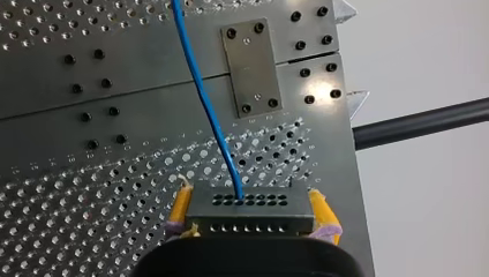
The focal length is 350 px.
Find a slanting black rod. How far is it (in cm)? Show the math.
Pixel: (416, 125)
Opposite edges: (420, 114), (424, 134)
Size in pixels = √((424 - 420)² + (134 - 114)²) = 20 px
Physical size ≈ 2.5 cm
Distance = focal length × physical size / size in pixels = 350 × 2.5 / 20 = 43.8 cm
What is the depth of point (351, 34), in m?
0.40
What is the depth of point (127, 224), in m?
0.40
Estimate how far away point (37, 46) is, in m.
0.36
